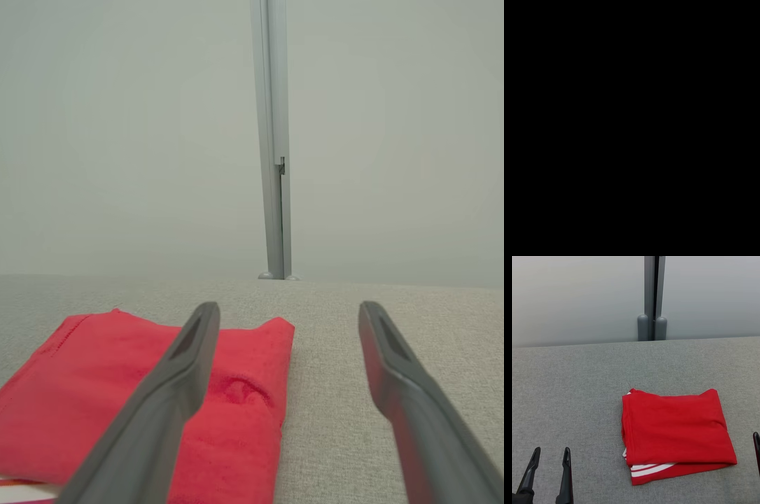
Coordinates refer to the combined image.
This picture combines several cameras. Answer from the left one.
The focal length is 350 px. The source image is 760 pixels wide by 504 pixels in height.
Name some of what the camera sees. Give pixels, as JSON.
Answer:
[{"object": "garment", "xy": [114, 399]}]

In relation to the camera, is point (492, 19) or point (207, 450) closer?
point (207, 450)

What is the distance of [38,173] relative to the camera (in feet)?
2.938

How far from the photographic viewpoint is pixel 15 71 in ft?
2.693

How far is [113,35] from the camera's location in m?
0.740

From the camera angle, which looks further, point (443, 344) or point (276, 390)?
point (443, 344)

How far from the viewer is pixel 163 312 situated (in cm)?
40.7

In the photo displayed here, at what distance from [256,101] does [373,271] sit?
1.392ft

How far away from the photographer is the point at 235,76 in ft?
2.310

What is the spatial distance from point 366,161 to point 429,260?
9.48 inches

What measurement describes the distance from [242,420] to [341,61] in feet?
2.085

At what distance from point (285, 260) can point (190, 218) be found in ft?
0.792

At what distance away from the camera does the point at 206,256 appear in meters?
0.856

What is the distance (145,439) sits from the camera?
0.067 meters

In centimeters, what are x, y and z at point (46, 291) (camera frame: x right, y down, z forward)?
(-29.0, 5.7, 51.1)

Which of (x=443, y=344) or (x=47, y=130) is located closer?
(x=443, y=344)

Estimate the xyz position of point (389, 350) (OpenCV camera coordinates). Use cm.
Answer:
(3.3, 2.4, 7.9)

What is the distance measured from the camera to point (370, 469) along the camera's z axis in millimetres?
197
